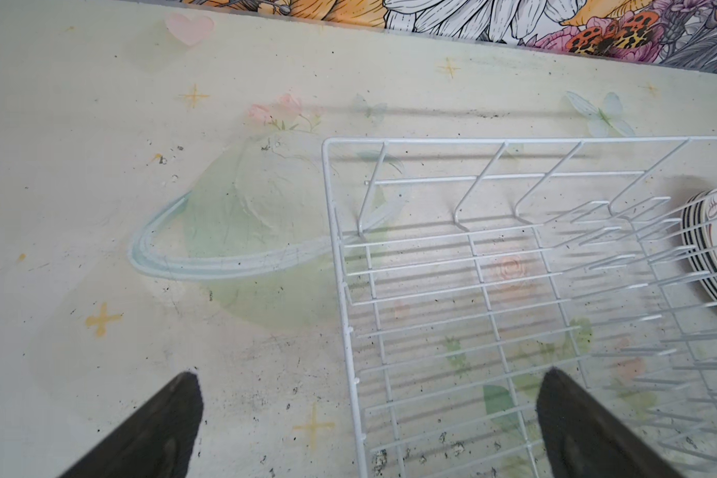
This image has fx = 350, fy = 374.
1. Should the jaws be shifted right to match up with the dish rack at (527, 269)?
Yes.
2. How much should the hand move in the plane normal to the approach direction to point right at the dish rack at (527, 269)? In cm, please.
It's 17.6 cm right and 15.4 cm down.
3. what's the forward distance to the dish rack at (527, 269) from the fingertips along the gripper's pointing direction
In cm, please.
The dish rack at (527, 269): 24.6 cm.
